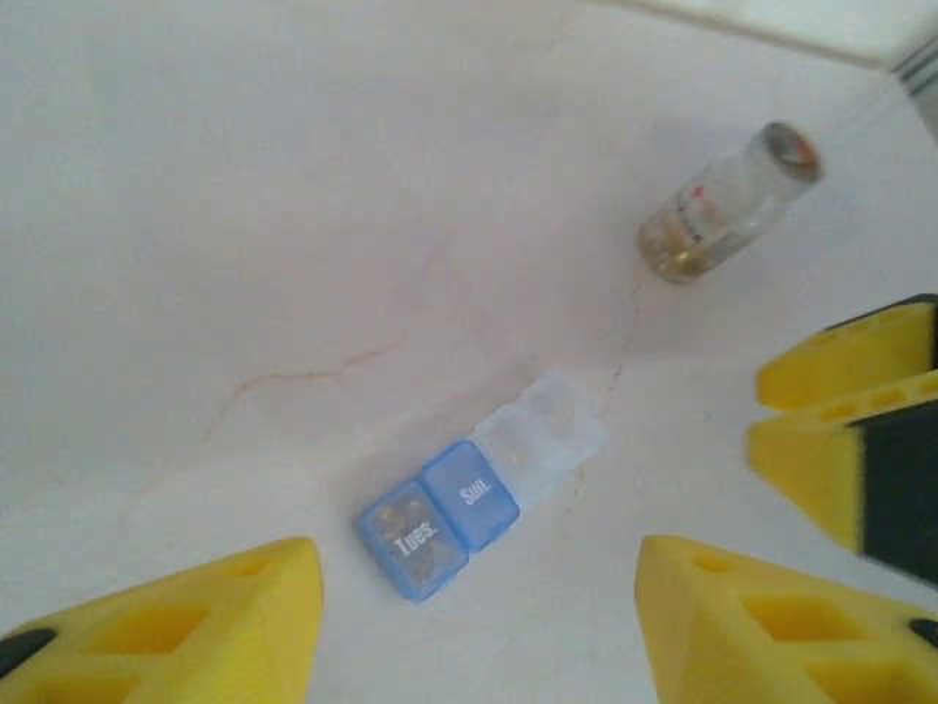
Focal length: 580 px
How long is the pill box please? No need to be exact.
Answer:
4 centimetres.
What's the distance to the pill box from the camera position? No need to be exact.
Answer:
23 centimetres.
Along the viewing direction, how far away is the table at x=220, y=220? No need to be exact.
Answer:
26 centimetres.
